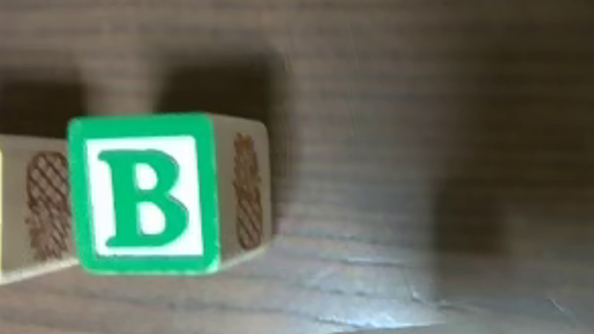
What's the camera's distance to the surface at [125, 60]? Roughly 0.167 m.
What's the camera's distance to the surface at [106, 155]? Roughly 0.135 m.
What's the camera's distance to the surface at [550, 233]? Roughly 0.137 m.
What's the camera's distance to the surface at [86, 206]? Roughly 0.136 m.
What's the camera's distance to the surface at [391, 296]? Roughly 0.148 m.
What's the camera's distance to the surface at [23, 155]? Roughly 0.148 m.
